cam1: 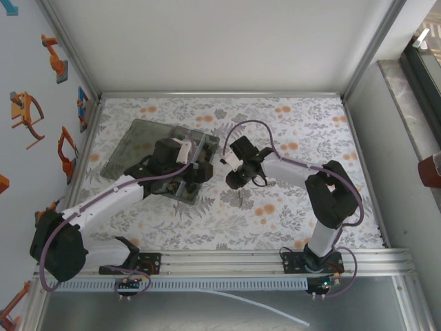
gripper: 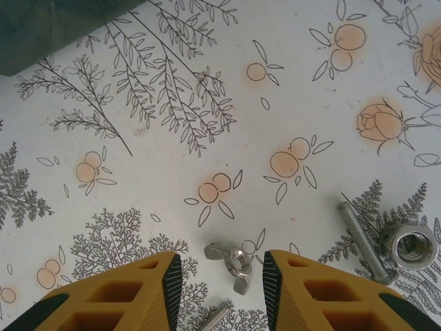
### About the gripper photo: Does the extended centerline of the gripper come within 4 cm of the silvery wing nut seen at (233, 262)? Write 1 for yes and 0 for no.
1

